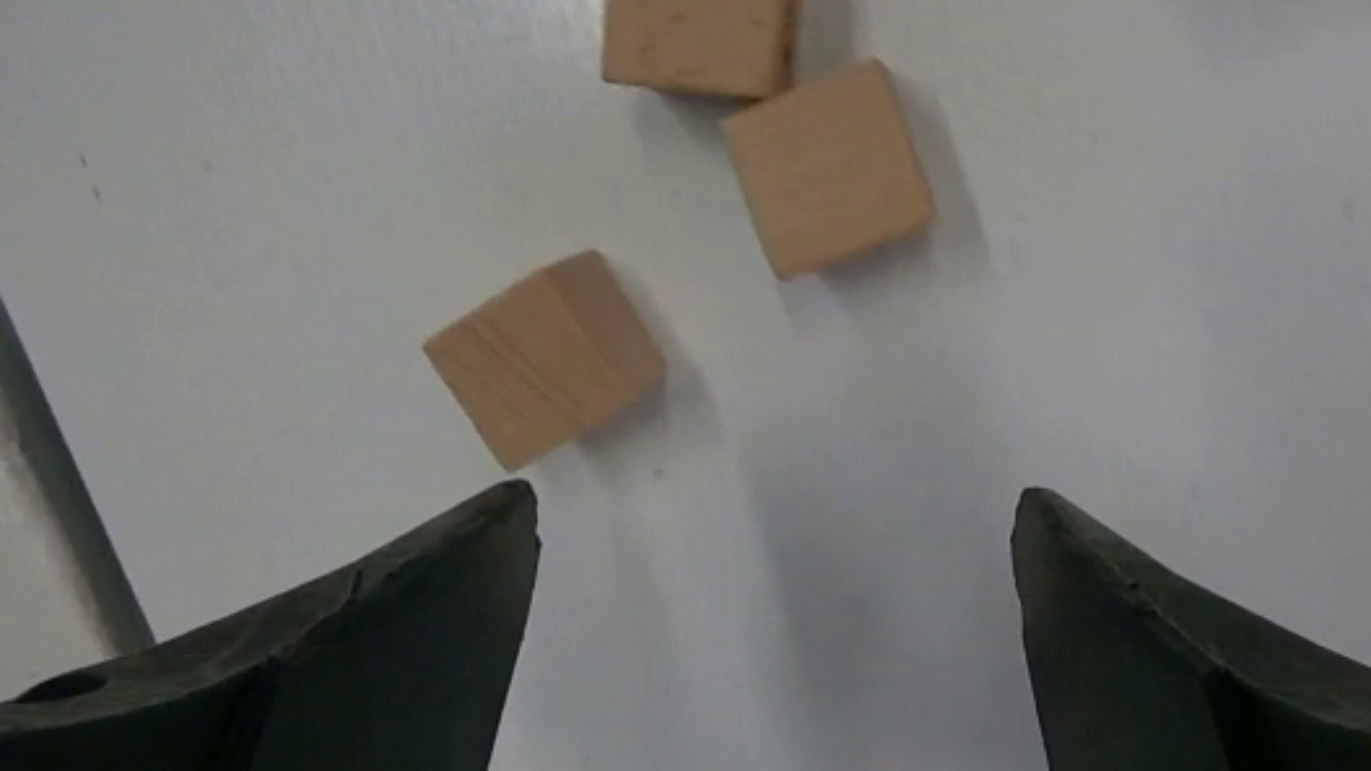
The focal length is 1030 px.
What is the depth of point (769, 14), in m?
0.168
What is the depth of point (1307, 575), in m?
0.213
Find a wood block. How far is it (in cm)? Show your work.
Pixel: (541, 362)
Opposite edges: (465, 409), (632, 309)
Size in the image = sqrt((632 - 465)^2 + (409 - 309)^2) = 195 px
True size: about 3.8 cm
Depth = focal length * true size / size in the image = 1030 * 3.8 / 195 = 20.1 cm
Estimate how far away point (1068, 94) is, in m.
0.194
